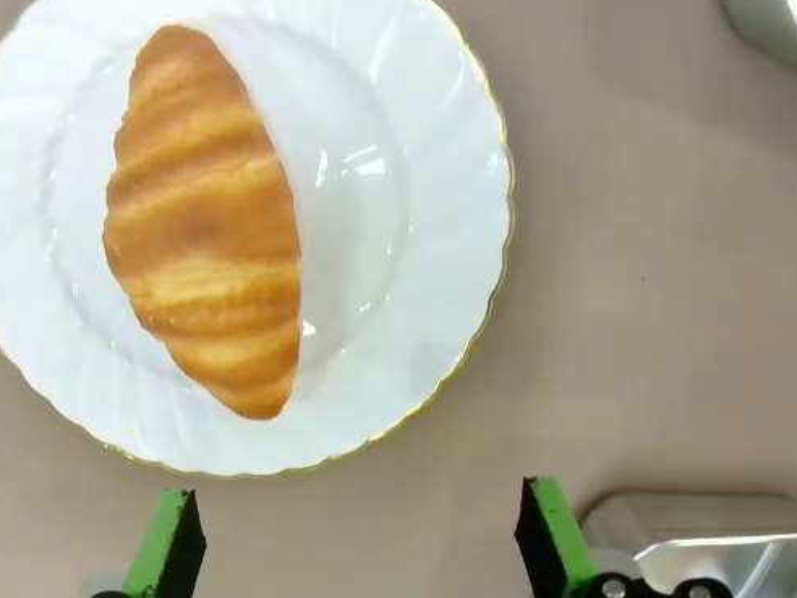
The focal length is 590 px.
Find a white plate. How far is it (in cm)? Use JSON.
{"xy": [366, 83], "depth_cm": 19.7}
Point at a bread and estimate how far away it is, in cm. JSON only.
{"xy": [201, 240], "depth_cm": 18.1}
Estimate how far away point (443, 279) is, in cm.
21.8
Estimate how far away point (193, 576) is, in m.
0.122
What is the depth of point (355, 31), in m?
0.189
